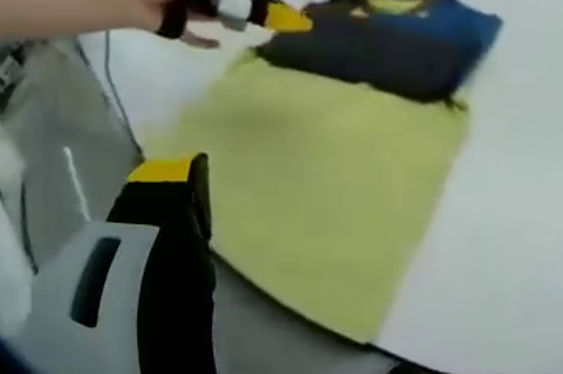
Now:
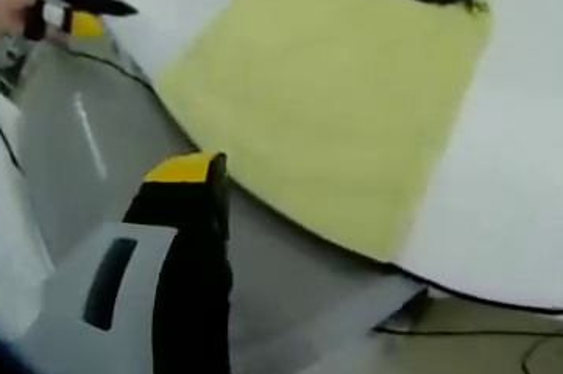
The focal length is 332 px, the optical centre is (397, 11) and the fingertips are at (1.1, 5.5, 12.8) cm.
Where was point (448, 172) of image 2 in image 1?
[426, 260]
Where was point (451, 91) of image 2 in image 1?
[429, 190]
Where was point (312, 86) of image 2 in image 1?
[295, 178]
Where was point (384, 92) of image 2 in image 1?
[364, 189]
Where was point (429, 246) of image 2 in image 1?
[407, 327]
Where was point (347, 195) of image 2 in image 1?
[325, 280]
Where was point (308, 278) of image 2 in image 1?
[287, 348]
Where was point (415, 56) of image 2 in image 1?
[395, 155]
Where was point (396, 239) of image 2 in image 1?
[374, 320]
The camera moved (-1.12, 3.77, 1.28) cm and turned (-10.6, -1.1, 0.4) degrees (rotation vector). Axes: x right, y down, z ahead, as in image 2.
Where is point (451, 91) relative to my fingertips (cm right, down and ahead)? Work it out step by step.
Same point in image 1: (429, 190)
Lens distortion: too large to triangulate
Depth by eye ≈ 25.6 cm
Right of the camera ≈ 4.3 cm
Down from the camera ≈ 6.3 cm
Offset = (right, down, depth) − fingertips = (4.3, 6.3, 25.6) − (1.1, 5.5, 12.8) = (3.2, 0.8, 12.8) cm
Between the fingers? no
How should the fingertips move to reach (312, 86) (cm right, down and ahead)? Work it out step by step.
Same point in image 1: (295, 178)
Lens distortion: too large to triangulate
Depth by eye ≈ 29.4 cm
Right of the camera ≈ -7.8 cm
Down from the camera ≈ 6.9 cm
Offset = (right, down, depth) − fingertips = (-7.8, 6.9, 29.4) − (1.1, 5.5, 12.8) = (-8.9, 1.4, 16.6) cm
Between the fingers? no
